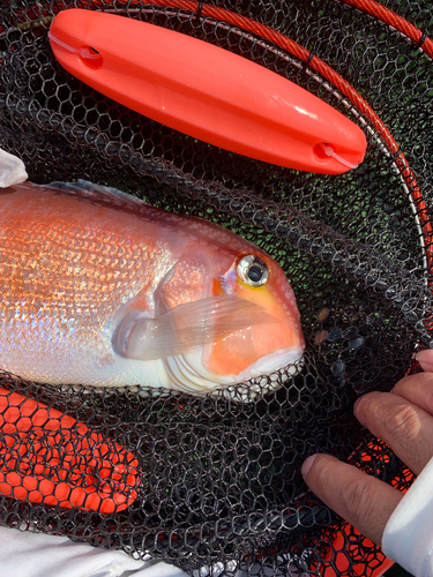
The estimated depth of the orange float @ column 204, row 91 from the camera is 24.0 cm.
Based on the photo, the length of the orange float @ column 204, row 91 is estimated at 15.8 cm.
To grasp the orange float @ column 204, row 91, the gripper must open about 4.2 cm.
